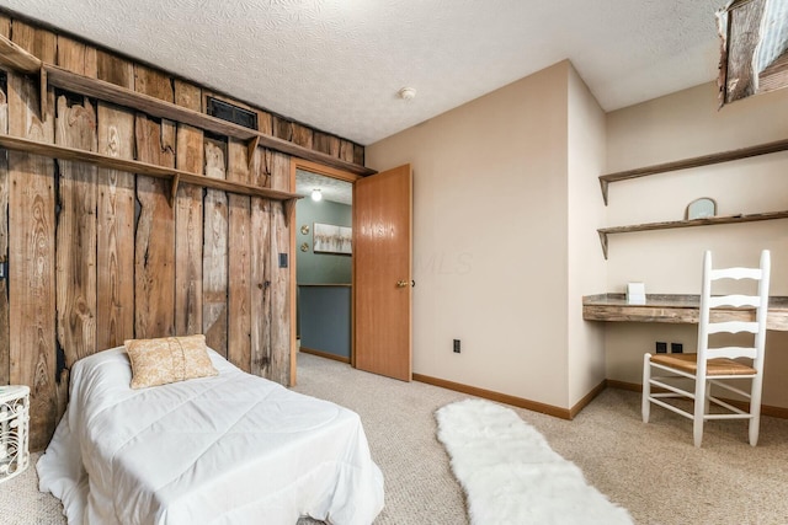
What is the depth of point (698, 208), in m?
2.676
